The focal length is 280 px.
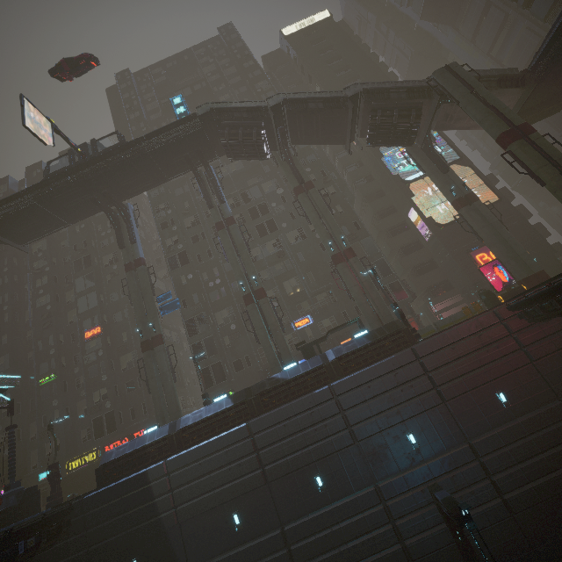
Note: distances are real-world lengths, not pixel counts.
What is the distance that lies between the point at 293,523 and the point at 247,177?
131 ft

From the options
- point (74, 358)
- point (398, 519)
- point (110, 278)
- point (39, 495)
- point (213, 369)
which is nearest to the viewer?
point (398, 519)

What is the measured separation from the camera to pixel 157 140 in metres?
27.5

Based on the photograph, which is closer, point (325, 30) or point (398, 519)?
point (398, 519)

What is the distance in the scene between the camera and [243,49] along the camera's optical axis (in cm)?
4881

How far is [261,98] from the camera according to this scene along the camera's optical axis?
4372cm

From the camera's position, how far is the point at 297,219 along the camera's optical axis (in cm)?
3669

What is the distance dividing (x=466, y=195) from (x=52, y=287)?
1967 inches

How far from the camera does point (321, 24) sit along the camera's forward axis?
48.9 m

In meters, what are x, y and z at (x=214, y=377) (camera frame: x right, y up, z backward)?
(-7.03, -10.20, -29.81)

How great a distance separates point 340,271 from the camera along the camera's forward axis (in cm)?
2609

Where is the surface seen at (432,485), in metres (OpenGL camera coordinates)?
(8.52, -11.48, -15.80)

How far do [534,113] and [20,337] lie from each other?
205 feet

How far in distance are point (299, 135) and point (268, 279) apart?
16.6m

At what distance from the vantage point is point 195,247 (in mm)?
37656

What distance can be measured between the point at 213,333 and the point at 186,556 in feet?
59.9

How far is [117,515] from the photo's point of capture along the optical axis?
58.9 feet

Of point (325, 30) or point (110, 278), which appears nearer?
point (110, 278)

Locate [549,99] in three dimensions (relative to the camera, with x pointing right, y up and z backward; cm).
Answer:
(2446, 1654, -2562)

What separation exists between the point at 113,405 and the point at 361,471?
87.7ft

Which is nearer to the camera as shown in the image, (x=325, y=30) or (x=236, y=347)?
(x=236, y=347)

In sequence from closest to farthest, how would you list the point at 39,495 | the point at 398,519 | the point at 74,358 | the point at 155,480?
1. the point at 398,519
2. the point at 155,480
3. the point at 39,495
4. the point at 74,358

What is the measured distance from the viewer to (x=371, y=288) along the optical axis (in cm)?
2492
